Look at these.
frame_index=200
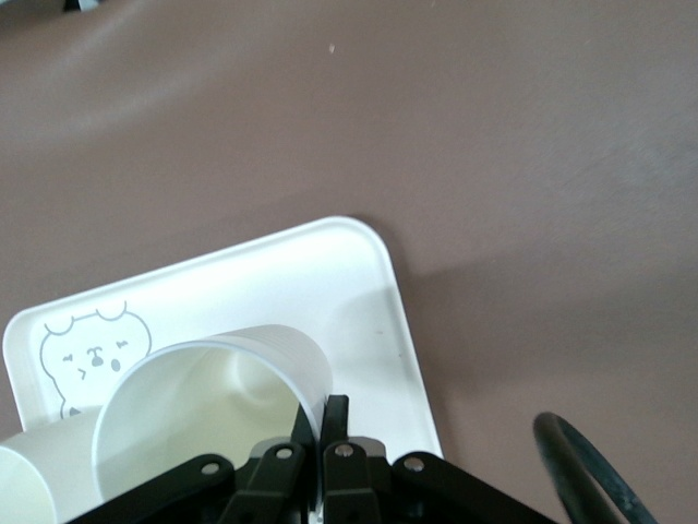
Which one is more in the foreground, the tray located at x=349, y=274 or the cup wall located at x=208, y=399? The cup wall
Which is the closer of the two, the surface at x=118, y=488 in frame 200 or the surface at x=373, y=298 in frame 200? The surface at x=118, y=488 in frame 200
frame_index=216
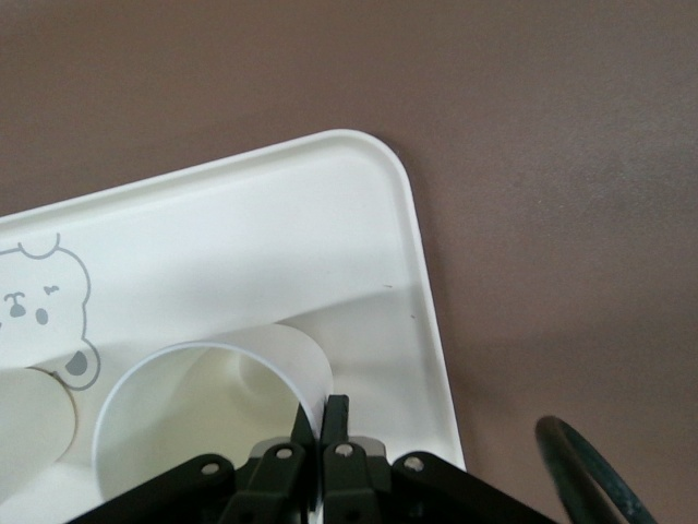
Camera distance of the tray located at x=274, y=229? 21.8 cm
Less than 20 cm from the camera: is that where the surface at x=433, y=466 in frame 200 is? Yes
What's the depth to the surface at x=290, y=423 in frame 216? 22.1 cm
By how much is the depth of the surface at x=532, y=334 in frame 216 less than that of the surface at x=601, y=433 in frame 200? 4.1 cm
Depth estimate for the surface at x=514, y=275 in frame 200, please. 24.8 cm
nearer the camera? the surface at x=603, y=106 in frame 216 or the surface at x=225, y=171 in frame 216 The surface at x=603, y=106 in frame 216
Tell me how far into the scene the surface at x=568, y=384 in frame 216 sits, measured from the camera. 19.9 cm
